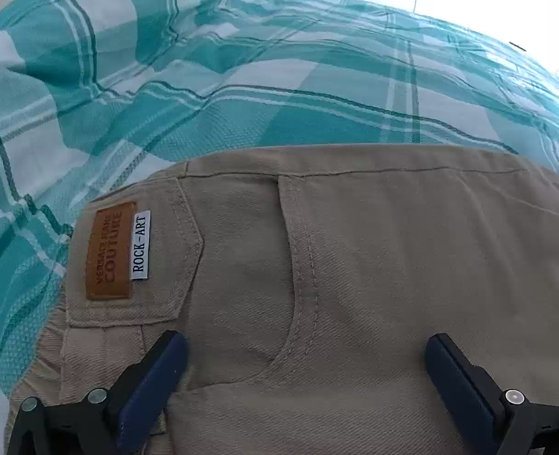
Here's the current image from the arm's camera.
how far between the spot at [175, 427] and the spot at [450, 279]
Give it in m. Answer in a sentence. Measured point to point, the spot at [175, 427] and the spot at [450, 279] are 0.125 metres apart.
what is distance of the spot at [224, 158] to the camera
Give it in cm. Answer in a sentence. The depth of the spot at [224, 158] is 14.9 centimetres.
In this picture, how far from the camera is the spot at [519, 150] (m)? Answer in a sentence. The distance from the camera to the spot at [519, 150] is 0.174 metres.
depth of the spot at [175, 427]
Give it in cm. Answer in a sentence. Looking through the camera, the spot at [175, 427] is about 7.1 centimetres away.
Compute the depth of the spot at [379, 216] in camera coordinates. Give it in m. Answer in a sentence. The depth of the spot at [379, 216] is 0.130 metres.
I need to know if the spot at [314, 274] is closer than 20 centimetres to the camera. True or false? true
